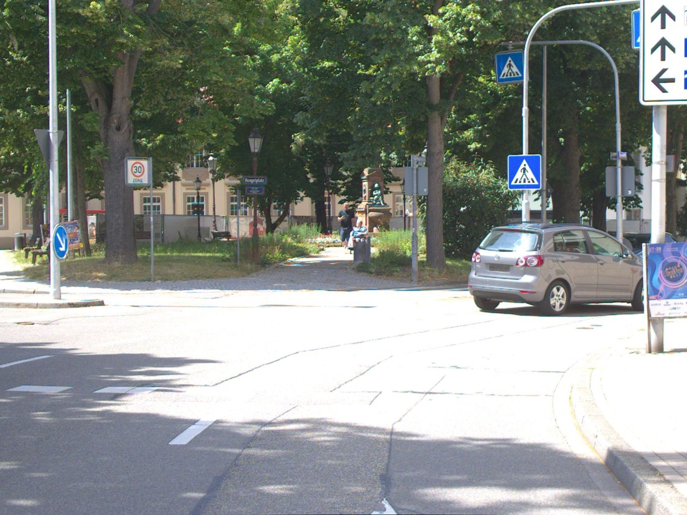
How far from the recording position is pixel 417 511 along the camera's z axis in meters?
8.20

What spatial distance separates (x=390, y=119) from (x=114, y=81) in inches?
298

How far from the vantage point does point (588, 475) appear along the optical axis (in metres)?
9.30

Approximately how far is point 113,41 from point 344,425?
26.8m

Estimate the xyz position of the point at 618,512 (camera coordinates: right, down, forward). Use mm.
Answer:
(1518, 1399, 8093)

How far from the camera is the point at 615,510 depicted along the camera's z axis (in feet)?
26.5

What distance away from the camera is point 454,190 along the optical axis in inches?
1627

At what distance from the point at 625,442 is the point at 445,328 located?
12218 mm

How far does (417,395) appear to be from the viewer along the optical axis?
538 inches

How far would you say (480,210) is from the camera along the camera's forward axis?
46.8 meters

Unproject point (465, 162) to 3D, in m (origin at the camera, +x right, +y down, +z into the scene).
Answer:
(3.94, -3.04, 47.38)

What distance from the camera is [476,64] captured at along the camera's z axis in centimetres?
4411

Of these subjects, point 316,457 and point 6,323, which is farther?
point 6,323

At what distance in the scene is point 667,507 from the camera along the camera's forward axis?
7783 mm

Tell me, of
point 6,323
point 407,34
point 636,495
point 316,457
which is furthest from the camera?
point 407,34

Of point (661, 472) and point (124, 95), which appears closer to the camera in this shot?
point (661, 472)

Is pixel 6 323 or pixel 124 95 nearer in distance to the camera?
pixel 6 323

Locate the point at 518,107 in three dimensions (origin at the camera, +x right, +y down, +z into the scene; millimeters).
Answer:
(5790, -4944, 48691)

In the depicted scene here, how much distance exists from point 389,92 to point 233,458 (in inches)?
1123

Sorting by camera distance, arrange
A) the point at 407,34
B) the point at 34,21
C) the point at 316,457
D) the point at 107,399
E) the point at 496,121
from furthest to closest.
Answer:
the point at 496,121 > the point at 407,34 > the point at 34,21 > the point at 107,399 > the point at 316,457

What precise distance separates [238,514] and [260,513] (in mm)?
122

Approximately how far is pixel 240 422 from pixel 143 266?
84.9 feet

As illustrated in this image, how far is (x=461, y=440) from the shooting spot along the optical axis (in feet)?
35.7
